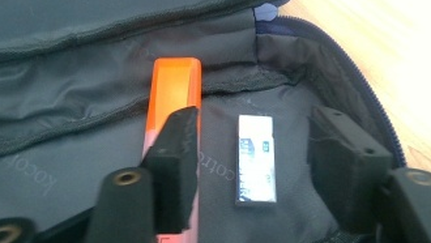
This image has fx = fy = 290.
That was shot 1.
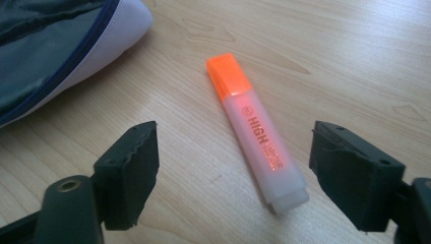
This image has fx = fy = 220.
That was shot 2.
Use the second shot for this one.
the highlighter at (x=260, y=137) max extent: 0.120 m
